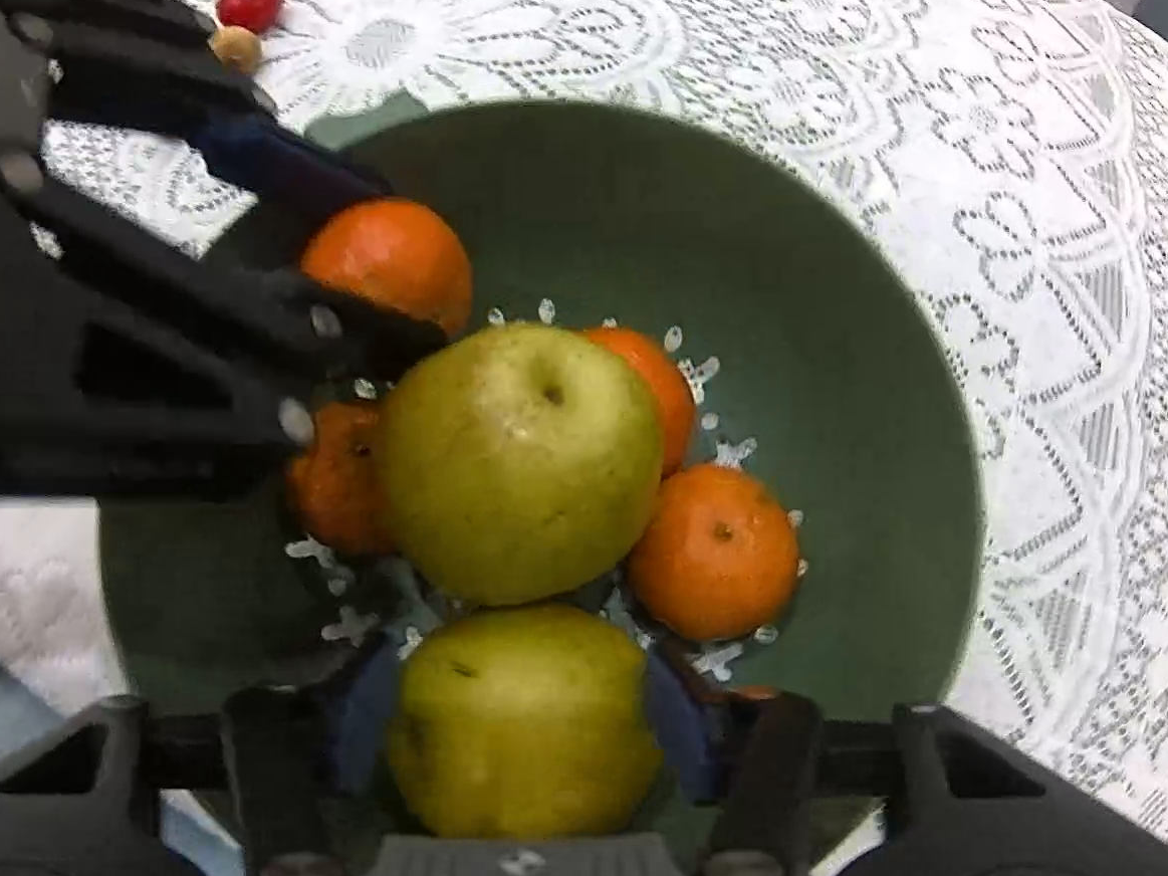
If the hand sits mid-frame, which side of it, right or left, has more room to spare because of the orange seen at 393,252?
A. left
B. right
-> B
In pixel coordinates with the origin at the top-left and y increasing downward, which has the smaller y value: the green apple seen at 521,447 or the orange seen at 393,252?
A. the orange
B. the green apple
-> A
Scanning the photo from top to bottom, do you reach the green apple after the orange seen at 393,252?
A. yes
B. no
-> A
